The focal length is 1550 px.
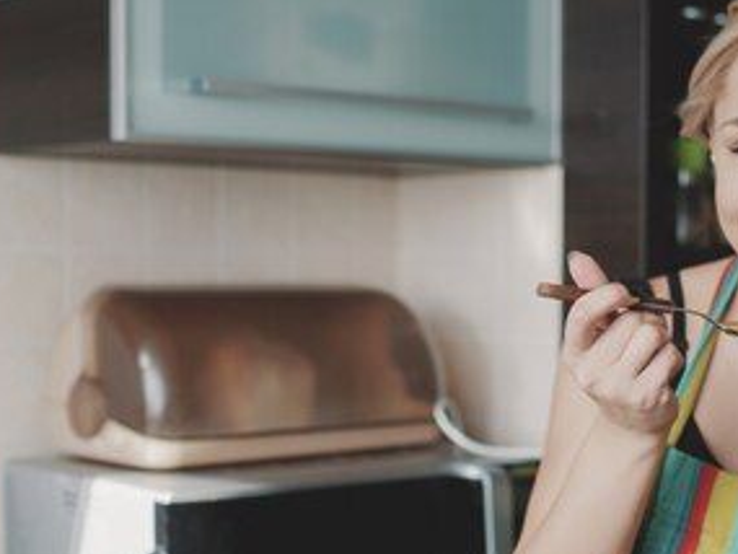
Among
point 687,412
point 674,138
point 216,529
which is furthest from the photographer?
point 674,138

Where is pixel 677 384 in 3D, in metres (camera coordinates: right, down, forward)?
(0.28, 0.10, 1.39)

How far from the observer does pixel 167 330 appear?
5.95 ft

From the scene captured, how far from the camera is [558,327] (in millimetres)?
2024

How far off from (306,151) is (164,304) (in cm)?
25

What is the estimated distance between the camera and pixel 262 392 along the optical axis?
6.05 feet

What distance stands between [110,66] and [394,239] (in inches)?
29.4

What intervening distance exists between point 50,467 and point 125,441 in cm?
10

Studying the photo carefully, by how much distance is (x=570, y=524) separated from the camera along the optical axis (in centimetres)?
123

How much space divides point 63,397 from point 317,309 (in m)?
0.33

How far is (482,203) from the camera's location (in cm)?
213

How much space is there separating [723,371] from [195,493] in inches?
22.2

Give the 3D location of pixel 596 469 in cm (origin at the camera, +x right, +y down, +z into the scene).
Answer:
(18, 15, 121)

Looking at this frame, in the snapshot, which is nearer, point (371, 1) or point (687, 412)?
point (687, 412)

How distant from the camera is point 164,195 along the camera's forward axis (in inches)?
80.2

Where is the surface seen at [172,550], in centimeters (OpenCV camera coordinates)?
(-20, 28, 159)

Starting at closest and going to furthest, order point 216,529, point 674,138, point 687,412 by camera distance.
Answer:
point 687,412 → point 216,529 → point 674,138

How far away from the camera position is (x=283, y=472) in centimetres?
176

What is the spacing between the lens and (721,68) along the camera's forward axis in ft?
4.36

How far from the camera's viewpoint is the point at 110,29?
5.30 ft

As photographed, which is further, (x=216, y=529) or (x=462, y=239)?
(x=462, y=239)

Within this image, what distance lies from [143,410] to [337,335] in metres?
0.30

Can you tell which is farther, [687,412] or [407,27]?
[407,27]
